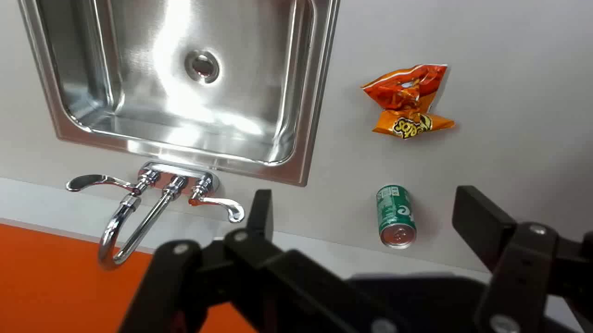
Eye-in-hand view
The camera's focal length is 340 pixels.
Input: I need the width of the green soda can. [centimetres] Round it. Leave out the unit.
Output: 5
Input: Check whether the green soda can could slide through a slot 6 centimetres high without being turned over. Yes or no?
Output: No
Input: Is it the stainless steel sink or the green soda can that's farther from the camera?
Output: stainless steel sink
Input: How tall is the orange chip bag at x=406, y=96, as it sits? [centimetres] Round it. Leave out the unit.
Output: 7
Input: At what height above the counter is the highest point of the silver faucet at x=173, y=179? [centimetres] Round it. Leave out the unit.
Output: 17
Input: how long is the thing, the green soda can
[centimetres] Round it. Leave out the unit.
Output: 11
